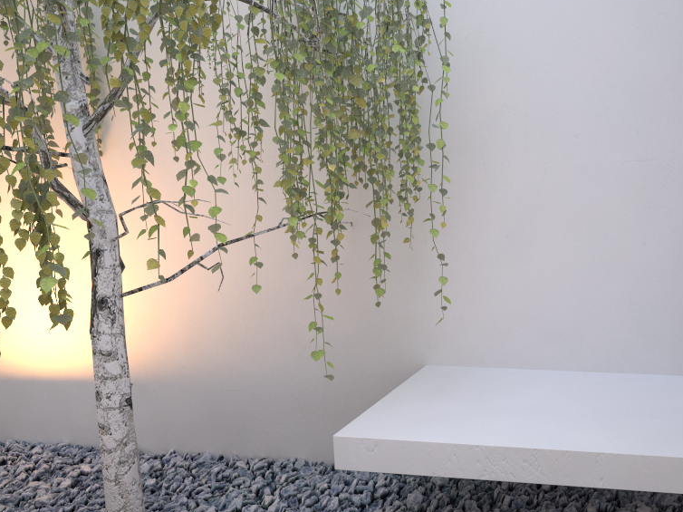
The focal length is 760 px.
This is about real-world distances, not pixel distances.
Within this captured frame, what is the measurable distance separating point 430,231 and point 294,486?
117 cm

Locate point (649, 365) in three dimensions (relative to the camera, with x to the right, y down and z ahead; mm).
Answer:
(1036, 379, 2457)

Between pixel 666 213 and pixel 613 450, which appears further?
pixel 666 213

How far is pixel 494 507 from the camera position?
256cm

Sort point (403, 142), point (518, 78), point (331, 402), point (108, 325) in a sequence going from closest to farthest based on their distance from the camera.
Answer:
1. point (403, 142)
2. point (518, 78)
3. point (108, 325)
4. point (331, 402)

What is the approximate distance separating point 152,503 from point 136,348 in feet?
2.22

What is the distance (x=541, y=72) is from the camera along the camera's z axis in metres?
2.50

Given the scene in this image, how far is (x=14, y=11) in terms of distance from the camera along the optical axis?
1782 mm

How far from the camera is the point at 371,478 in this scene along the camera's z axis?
9.59ft

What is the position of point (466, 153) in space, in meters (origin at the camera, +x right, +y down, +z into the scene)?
(0.41, -0.36, 2.66)

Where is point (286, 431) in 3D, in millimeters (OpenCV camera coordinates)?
(-191, 689, 3176)

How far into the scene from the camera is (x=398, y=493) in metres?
2.79

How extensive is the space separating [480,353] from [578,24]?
119 centimetres

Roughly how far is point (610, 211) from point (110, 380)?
66.0 inches

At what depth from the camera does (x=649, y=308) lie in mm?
2431

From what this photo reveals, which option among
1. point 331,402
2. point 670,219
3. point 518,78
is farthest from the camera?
point 331,402

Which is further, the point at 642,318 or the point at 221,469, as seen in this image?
the point at 221,469

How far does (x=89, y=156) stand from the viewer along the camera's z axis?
2.65 m

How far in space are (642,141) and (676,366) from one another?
782mm

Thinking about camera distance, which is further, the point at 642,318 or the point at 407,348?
the point at 407,348

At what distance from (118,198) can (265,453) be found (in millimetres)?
1149

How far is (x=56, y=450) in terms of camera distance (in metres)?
3.64

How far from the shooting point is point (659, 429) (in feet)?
6.51
